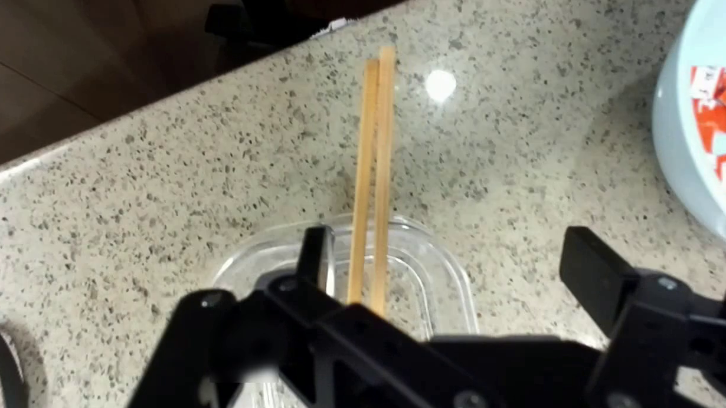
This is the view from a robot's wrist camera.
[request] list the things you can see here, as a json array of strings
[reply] ["wooden sticks", "clear plastic container", "light blue bowl", "speckled countertop", "black gripper"]
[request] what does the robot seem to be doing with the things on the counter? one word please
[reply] grasping
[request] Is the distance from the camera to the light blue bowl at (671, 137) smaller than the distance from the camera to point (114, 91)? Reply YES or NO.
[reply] YES
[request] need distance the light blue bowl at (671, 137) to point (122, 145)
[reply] roughly 12.3 inches
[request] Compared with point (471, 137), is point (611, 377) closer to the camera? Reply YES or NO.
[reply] YES
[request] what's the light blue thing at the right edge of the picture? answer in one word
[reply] bowl
